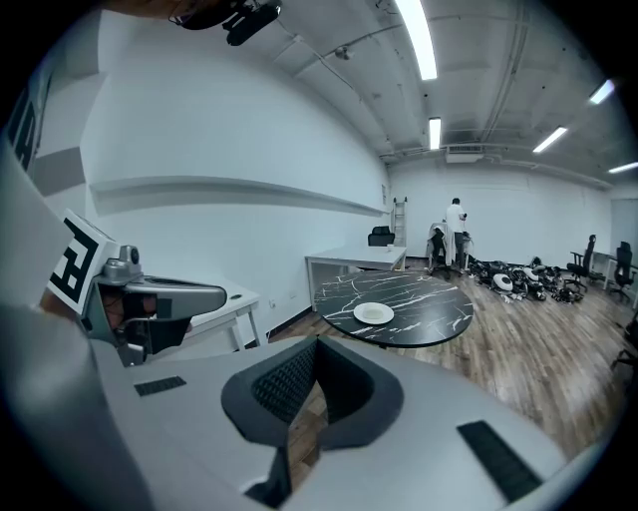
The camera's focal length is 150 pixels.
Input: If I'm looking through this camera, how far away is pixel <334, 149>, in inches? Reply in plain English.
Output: Measured from the camera, pixel <334, 149> is 77.9 in away.
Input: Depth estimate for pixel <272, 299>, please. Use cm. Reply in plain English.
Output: From the viewpoint of this photo, pixel <272, 299> is 143.9 cm away.
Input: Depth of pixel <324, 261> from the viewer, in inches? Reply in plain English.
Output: In camera coordinates, pixel <324, 261> has a depth of 64.6 in.
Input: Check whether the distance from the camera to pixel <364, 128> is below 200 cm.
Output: no
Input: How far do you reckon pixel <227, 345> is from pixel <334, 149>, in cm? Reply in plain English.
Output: A string stretched from pixel <227, 345> to pixel <334, 149> would measure 275.7 cm.
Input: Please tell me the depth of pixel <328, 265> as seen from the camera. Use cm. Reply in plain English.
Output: The estimated depth of pixel <328, 265> from the camera is 213.5 cm.
